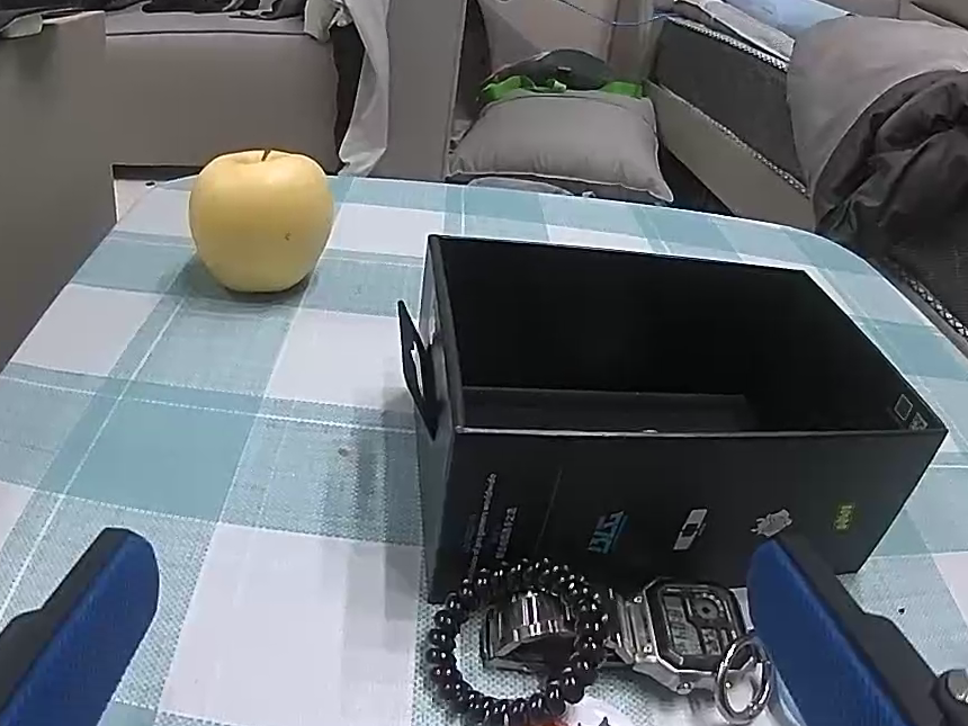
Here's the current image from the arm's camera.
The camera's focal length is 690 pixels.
Would turning the camera to the right make the yellow apple drift toward the edge of the frame?
Answer: yes
For someone behind the camera facing the same way, is the steel watch on their right-hand side?
Answer: yes
If an ultrasonic sensor beside the lens pinged both, which echo would return first: the steel watch or the yellow apple?
Answer: the steel watch
Assuming x increases rightward, does the steel watch have a larger x-coordinate than the image's centre pixel?
Answer: yes
Which of the yellow apple or the steel watch survives longer if the picture is cropped upward from its bottom?
Answer: the yellow apple
In a re-render with exponential distance fog, which would show weaker contrast, the yellow apple or the steel watch?
Answer: the yellow apple
